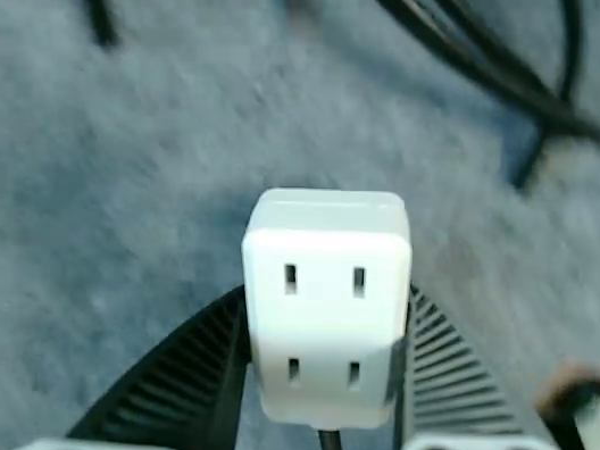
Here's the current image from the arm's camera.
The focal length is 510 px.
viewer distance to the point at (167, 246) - 6.2 in.
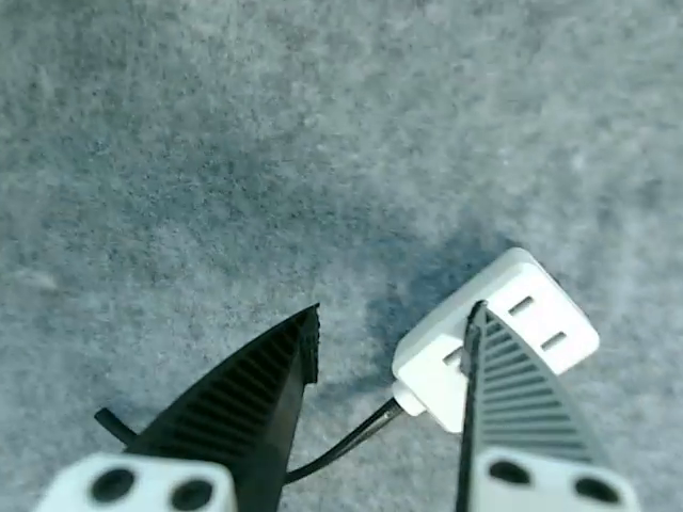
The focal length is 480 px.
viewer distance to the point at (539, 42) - 5.9 in.
